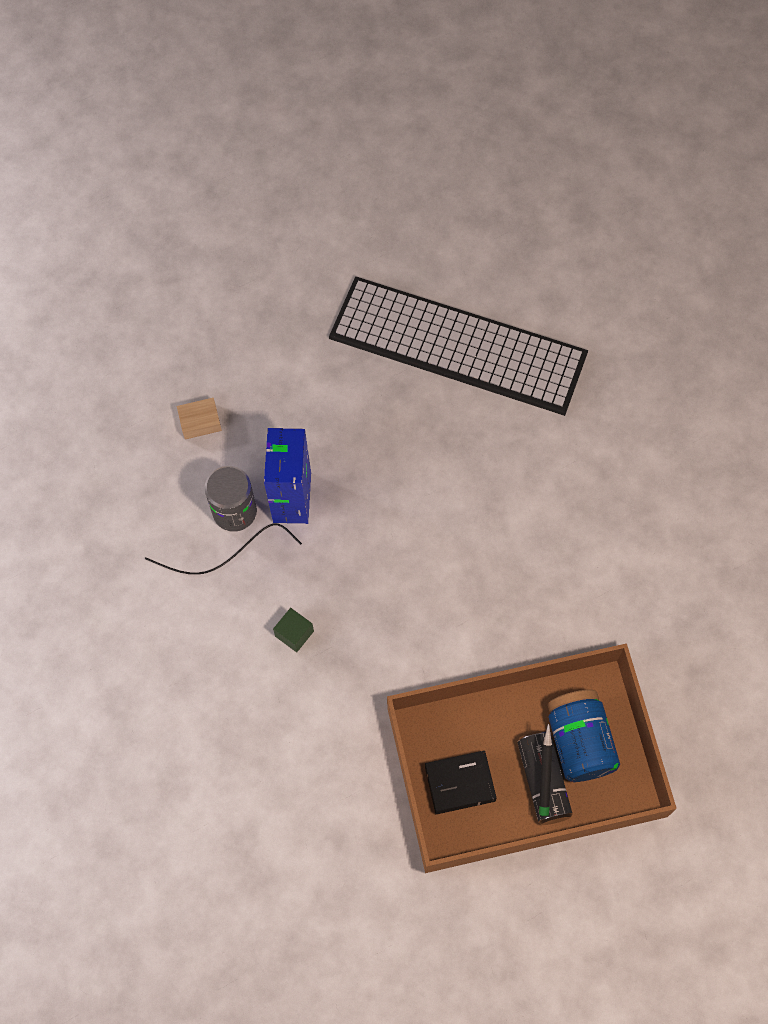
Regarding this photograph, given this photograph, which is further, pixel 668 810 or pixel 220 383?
pixel 220 383

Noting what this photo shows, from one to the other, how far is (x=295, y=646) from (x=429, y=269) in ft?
2.450

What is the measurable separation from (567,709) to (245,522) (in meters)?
0.605

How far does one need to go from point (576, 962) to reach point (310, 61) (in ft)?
5.595

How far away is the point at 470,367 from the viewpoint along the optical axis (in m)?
2.370

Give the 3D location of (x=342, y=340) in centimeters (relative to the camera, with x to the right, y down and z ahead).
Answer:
(-7.2, -30.0, 239.8)

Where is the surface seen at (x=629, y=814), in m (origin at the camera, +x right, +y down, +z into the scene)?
(0.375, 0.462, 2.095)

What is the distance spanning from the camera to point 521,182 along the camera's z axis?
8.310 feet

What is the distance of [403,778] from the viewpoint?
2.121m

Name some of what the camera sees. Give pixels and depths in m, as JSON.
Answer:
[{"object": "keyboard", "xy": [459, 345], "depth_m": 2.386}, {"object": "block", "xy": [293, 629], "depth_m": 2.167}]

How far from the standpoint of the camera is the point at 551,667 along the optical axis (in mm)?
2130

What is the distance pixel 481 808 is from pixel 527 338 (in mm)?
816

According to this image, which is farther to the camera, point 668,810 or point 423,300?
point 423,300

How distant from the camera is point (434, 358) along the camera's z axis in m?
2.377

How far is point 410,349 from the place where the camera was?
238.4cm

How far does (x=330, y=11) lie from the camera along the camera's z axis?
268.7 centimetres

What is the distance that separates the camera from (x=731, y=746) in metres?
2.136

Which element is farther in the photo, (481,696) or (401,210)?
(401,210)
